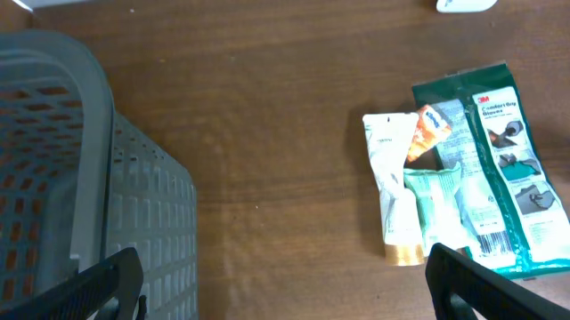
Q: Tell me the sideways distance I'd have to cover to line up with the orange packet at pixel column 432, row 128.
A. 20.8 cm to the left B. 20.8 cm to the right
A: B.
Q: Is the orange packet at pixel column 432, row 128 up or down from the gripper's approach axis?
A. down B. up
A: A.
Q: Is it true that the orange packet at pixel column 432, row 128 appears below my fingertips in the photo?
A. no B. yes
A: A.
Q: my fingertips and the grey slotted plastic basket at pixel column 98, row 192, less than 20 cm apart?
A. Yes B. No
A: A.
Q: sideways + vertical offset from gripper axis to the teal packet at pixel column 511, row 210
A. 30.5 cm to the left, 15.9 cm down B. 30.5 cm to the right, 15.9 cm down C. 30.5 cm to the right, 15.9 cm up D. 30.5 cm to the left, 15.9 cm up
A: B.
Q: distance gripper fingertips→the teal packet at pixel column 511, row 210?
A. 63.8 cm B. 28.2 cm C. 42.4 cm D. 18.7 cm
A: C.
